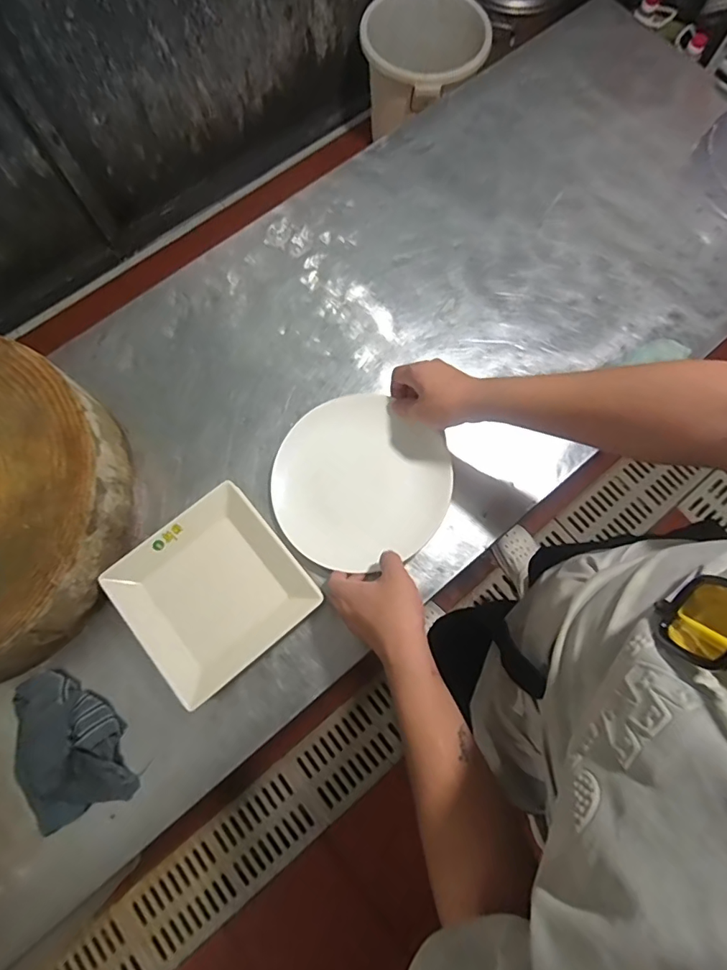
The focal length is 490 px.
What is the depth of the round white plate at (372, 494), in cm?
61.8
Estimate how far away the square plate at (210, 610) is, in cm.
57.5
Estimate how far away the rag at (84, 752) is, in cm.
55.7
